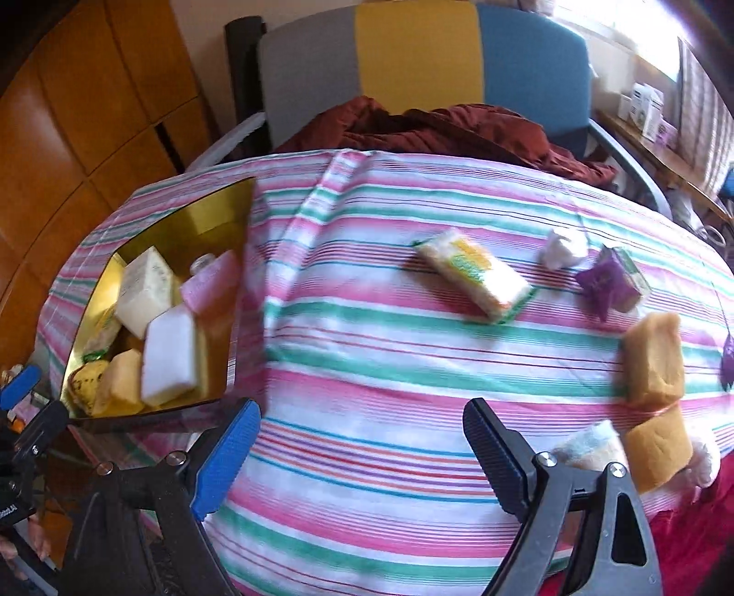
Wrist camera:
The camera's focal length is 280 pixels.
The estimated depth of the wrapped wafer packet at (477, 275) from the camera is 21 cm.
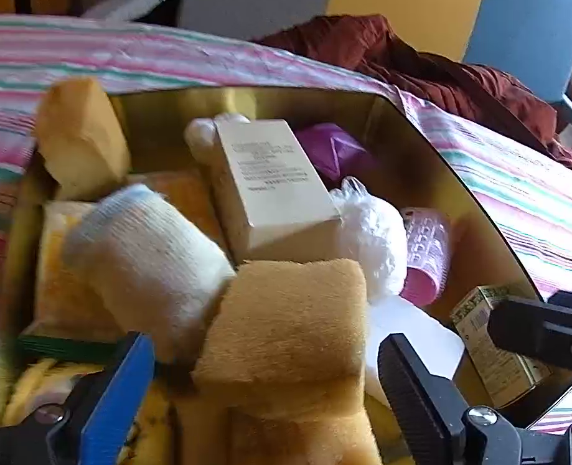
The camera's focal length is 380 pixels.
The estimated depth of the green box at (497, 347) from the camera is 19 cm.
